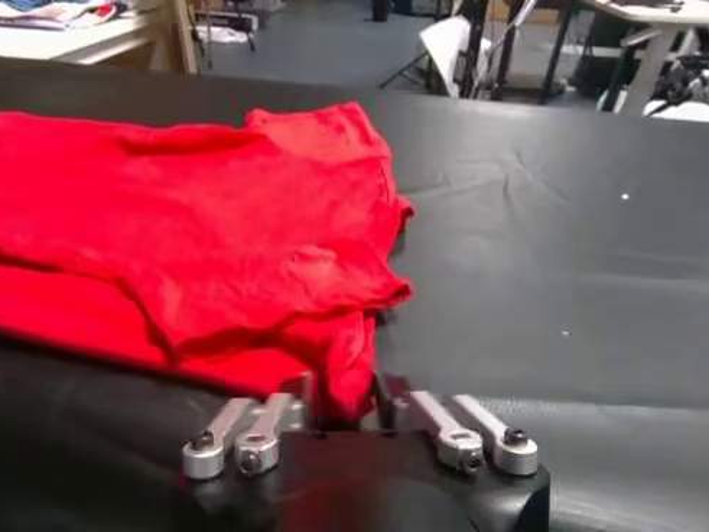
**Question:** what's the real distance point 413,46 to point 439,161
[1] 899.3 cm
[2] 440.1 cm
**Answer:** 2

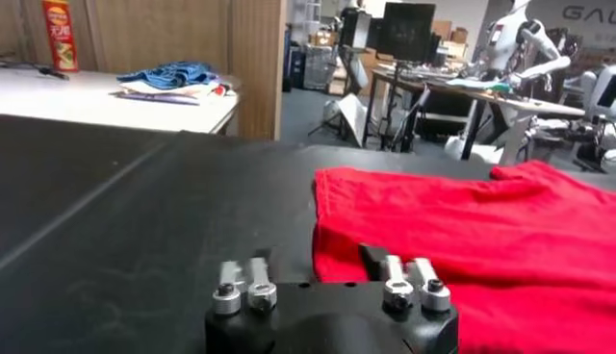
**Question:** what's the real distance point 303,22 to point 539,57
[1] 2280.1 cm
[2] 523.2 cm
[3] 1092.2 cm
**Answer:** 2

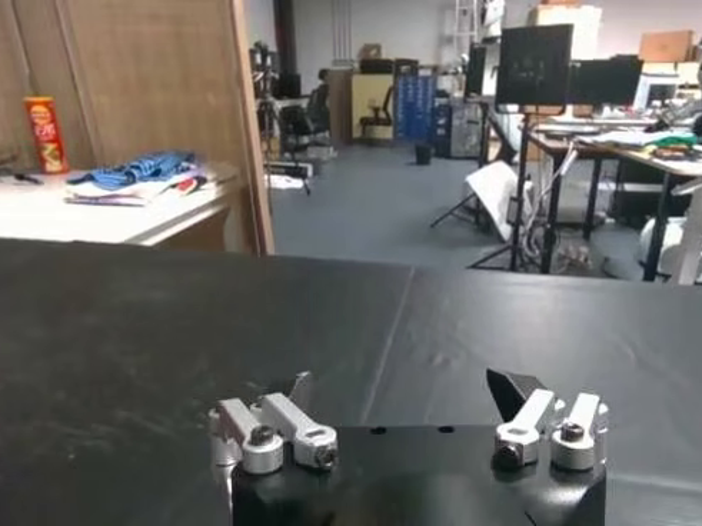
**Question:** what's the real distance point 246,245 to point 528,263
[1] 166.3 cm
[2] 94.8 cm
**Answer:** 1

